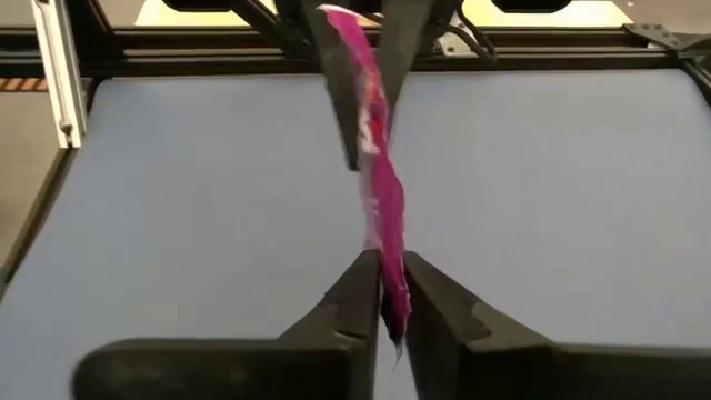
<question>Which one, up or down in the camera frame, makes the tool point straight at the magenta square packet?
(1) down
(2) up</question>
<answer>2</answer>
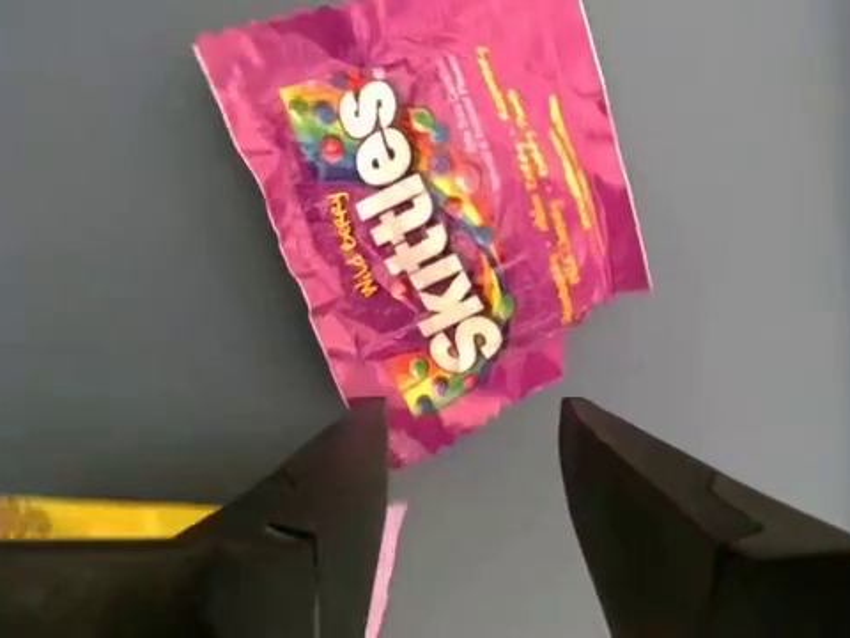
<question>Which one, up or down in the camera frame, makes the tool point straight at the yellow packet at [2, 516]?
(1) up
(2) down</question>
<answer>2</answer>
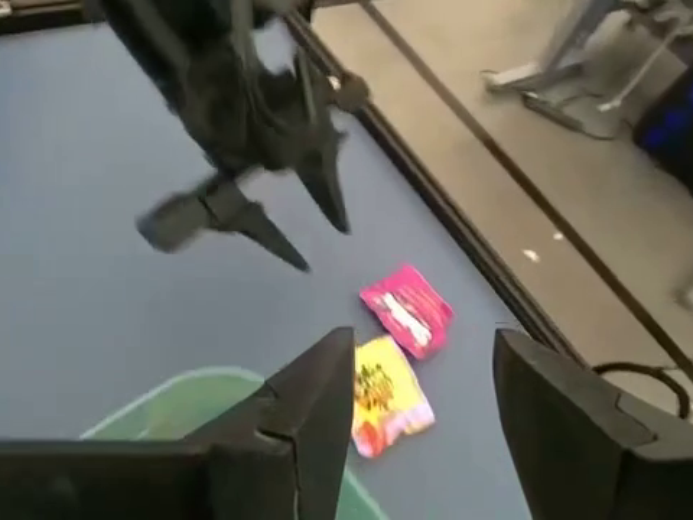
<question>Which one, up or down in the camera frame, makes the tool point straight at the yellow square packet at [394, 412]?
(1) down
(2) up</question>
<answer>1</answer>
